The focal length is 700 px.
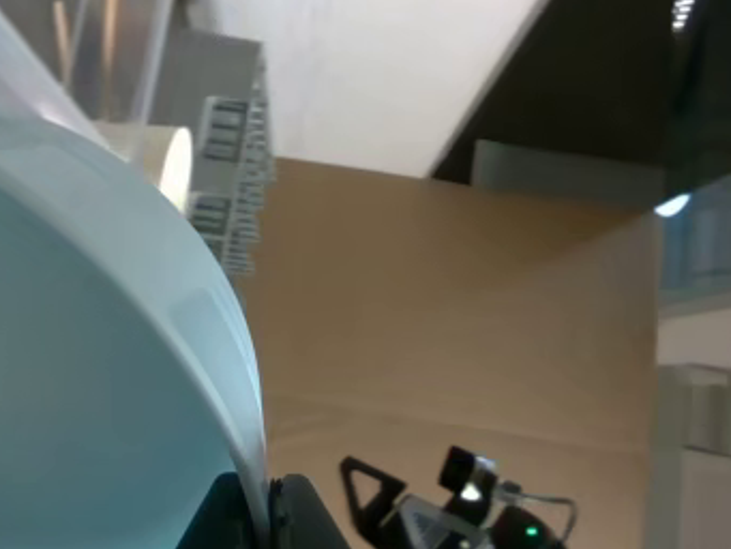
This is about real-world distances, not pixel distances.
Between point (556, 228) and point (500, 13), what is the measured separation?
60.1 cm

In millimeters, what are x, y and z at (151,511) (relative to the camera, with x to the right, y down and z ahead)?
(-43, 47, 134)

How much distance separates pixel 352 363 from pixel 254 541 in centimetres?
111.0

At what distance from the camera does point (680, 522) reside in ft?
8.281

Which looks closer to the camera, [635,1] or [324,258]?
[635,1]

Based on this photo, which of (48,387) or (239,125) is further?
(239,125)

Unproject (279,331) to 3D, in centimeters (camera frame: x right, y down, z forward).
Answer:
(-14.7, 9.5, 116.9)

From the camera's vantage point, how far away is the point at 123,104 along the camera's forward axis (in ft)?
1.814

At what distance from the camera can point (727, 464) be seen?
2.524 meters

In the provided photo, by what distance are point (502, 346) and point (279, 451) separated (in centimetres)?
41.1

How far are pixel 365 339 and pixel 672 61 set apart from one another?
59.6 centimetres

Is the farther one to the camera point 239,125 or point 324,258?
point 324,258

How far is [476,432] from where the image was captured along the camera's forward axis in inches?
46.99

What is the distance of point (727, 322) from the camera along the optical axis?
7.777 ft

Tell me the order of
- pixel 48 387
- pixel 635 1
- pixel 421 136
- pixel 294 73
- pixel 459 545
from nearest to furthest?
1. pixel 48 387
2. pixel 459 545
3. pixel 635 1
4. pixel 294 73
5. pixel 421 136

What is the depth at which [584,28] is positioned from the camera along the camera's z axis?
802 millimetres

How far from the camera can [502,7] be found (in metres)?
0.708

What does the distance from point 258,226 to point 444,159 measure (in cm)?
32.8

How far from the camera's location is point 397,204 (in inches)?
48.37

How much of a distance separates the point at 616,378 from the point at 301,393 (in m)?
0.525

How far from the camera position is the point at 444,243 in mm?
1231

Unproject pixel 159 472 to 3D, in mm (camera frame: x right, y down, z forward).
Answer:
(-40, 39, 132)

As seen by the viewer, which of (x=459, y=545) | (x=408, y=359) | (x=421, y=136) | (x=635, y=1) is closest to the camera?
(x=459, y=545)
